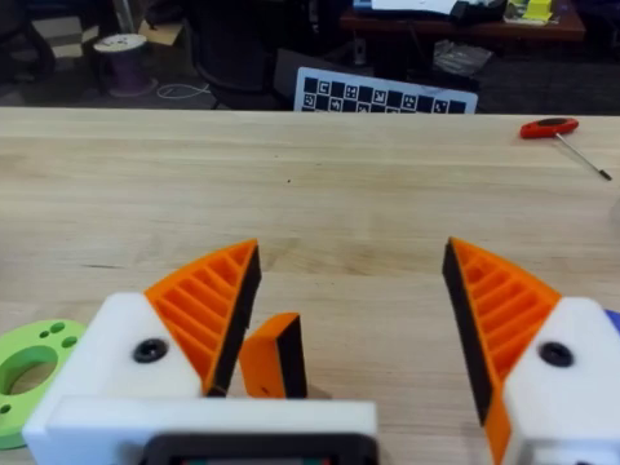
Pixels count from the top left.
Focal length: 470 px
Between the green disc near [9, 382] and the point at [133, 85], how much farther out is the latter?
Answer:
2.76 m.
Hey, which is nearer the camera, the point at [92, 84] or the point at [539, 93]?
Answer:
The point at [539, 93].
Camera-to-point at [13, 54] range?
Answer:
1.80 m.
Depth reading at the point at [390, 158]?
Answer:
0.55 m.
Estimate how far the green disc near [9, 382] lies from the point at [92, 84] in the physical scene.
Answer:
3.27 m.
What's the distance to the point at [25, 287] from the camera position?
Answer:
0.42 m.
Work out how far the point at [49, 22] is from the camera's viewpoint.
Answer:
2.99 m.
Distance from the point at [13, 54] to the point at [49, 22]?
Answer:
1.44 m.
